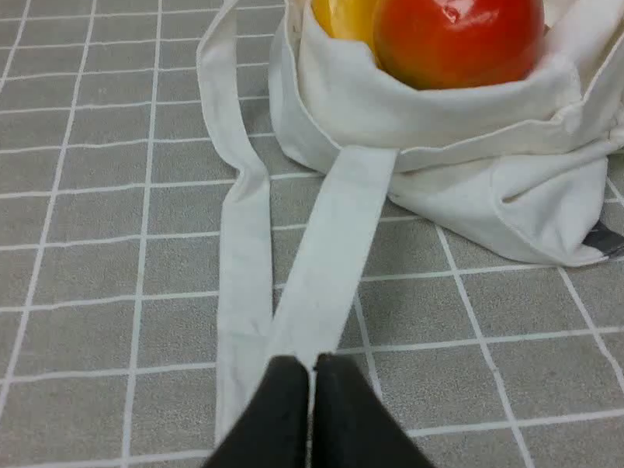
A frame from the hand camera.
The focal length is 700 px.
What depth would a depth sensor at the camera report for the surface at (611, 279), in mm? No need to be exact. Leave out the unit.
323
What depth would a depth sensor at the camera report for the surface at (133, 17), in mm? No need to be exact. Leave out the unit.
510
What depth would a depth sensor at the camera report for the surface at (229, 210), in mm? No need to be exact. Leave out the unit.
353
